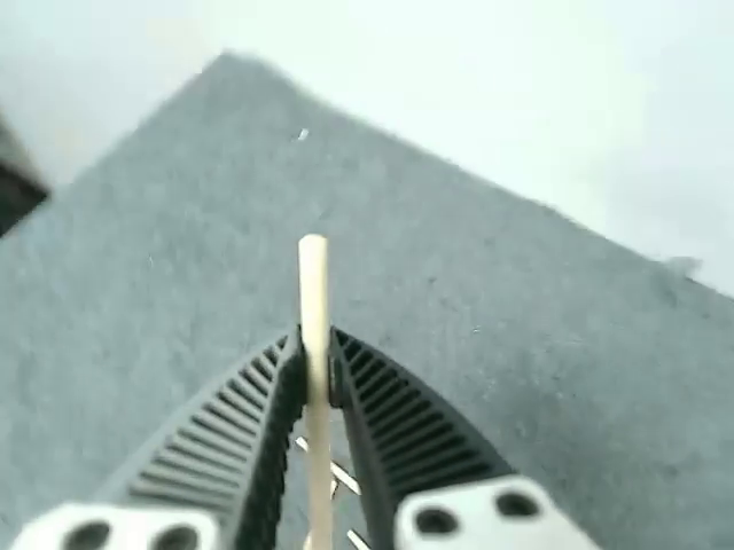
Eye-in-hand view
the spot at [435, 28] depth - 15 in
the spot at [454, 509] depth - 3 in
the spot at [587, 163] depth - 16 in
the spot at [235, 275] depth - 16 in
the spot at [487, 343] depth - 14 in
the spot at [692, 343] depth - 15 in
